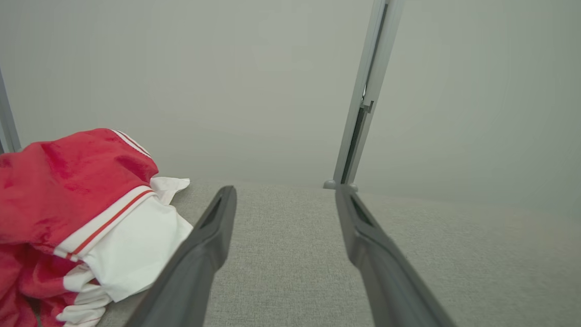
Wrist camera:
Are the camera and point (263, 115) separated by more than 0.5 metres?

Yes

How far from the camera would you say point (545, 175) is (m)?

Around 0.798 metres.

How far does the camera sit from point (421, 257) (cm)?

Somewhere near 30.7 centimetres.

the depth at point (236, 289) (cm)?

23.1 centimetres.

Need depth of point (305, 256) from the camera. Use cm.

Around 28.2 centimetres.

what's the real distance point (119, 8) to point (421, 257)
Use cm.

It's about 81.9 centimetres.

